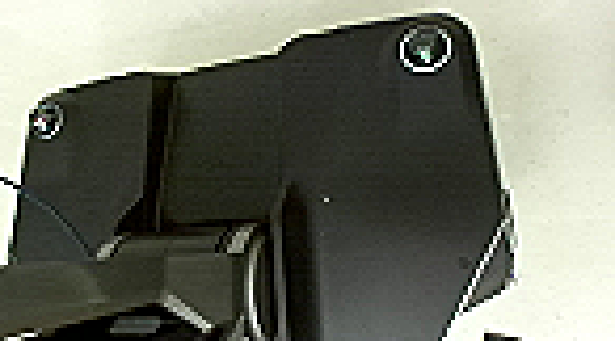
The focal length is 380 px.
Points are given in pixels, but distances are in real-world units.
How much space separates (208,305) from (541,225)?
21.68 inches

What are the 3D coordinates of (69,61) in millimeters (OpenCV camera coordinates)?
(-573, -265, 912)

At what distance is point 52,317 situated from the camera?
19.4cm

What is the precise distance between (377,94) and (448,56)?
3.37 inches

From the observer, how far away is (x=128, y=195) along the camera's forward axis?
0.493m

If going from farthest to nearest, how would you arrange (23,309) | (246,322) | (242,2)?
(242,2) > (246,322) > (23,309)

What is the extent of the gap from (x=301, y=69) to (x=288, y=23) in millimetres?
381

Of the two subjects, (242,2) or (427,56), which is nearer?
(427,56)

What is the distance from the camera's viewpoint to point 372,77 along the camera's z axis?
17.18 inches

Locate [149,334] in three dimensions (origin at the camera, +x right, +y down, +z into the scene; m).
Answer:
(-0.119, 0.124, 0.284)

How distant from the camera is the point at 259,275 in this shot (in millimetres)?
350

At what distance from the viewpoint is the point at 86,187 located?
520 millimetres

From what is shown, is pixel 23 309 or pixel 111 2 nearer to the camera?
pixel 23 309

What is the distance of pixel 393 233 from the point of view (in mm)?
397

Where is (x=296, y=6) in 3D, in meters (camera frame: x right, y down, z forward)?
(-0.022, -0.341, 0.791)

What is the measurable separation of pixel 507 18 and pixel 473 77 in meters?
0.351

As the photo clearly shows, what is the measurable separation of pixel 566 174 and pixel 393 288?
1.371 feet

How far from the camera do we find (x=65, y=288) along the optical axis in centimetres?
20.8

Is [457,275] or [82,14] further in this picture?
[82,14]

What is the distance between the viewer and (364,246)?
15.68 inches

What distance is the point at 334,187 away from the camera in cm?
41.7

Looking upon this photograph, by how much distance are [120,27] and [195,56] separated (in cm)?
22.1

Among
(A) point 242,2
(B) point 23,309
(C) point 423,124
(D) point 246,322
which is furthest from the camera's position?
(A) point 242,2
